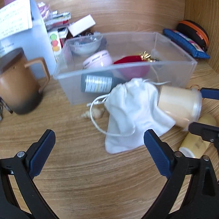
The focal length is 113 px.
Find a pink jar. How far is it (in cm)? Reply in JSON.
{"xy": [97, 60], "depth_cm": 19.9}
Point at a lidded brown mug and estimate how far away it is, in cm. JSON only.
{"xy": [15, 83], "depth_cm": 14.9}
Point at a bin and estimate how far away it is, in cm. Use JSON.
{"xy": [173, 66], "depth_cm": 15.6}
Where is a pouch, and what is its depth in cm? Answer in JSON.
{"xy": [129, 109], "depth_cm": 13.1}
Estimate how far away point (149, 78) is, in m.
0.176
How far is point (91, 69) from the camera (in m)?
0.149
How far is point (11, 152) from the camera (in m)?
0.144
